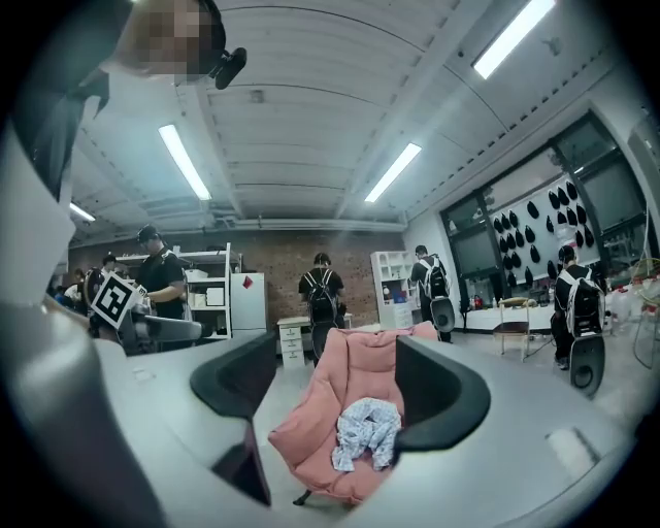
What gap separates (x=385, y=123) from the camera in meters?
1.38

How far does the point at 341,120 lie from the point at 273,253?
2512 mm

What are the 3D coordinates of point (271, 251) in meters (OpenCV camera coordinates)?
(-1.234, -0.148, 2.991)

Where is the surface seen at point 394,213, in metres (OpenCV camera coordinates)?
(1.574, -1.140, 3.733)

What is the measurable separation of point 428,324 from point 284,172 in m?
2.48

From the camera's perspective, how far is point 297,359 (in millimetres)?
2136

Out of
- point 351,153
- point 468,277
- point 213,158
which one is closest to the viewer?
point 213,158

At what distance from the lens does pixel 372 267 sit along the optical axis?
11.339 ft

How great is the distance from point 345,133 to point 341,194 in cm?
126.7

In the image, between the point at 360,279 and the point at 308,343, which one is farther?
the point at 360,279

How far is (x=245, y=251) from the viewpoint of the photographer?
2.84m

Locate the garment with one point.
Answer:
[368, 429]

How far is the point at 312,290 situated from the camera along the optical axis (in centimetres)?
175.1

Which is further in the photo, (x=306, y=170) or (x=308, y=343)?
(x=308, y=343)

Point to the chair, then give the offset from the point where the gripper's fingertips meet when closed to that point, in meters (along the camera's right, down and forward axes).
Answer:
(347, 383), offset (0.085, 0.639, 0.613)

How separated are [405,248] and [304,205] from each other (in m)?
2.78

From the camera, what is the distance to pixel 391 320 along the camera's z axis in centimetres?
278.8

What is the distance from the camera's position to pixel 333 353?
0.81m

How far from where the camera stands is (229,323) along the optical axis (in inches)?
75.03
